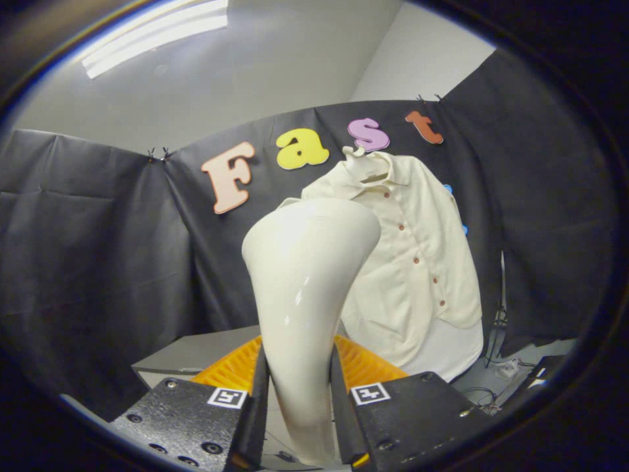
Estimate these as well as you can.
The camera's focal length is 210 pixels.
Where along the depth axis is the steamer at 304,289, counting from the camera?

roughly 4.2 in

Calculate the distance from the steamer at 304,289 to the surface at 227,391.

roughly 2.7 in

Is the surface at 217,388 nearer than 1 in to the camera or not? (yes/no)

no

Give me the depth of the surface at 266,186.

roughly 31.2 in

